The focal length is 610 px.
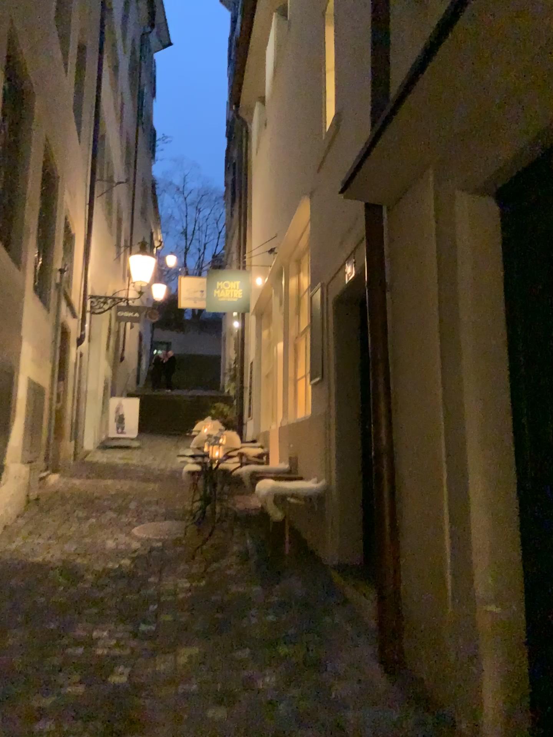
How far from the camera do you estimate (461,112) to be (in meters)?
2.23

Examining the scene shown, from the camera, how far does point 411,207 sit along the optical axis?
2803mm

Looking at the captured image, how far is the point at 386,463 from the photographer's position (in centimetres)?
291

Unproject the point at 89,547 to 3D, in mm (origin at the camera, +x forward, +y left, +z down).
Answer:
(4879, 1478, 1482)

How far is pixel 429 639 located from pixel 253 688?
0.80m

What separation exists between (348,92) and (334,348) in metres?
1.81

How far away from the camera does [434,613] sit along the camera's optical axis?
2.49 metres

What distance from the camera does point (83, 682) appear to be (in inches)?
107

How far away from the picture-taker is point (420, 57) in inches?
79.4

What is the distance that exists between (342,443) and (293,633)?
151cm

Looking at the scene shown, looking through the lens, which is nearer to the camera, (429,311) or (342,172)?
(429,311)

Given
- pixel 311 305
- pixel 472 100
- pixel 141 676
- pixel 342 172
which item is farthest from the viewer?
pixel 311 305

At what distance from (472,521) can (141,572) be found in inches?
112

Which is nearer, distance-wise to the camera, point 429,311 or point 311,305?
point 429,311

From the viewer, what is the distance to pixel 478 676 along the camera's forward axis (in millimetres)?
2123

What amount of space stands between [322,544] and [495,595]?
2.40 m

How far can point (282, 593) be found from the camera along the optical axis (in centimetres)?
388

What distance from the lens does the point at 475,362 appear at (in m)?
2.32

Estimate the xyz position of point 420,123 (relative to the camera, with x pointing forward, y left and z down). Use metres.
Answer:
(2.30, -0.54, -0.88)

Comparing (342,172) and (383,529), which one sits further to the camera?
(342,172)

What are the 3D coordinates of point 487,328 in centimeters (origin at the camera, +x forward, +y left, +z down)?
(231, -79, -12)

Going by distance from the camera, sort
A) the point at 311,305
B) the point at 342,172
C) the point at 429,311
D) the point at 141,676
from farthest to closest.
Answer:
the point at 311,305 > the point at 342,172 > the point at 141,676 > the point at 429,311

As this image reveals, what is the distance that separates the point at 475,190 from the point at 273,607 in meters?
2.61
